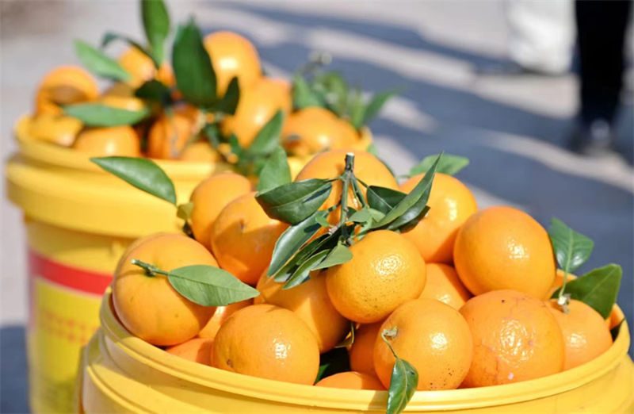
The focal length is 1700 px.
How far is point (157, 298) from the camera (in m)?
1.061
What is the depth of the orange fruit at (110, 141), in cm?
143.0
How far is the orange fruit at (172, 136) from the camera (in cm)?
144.1
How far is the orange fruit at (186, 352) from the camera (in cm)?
106.3
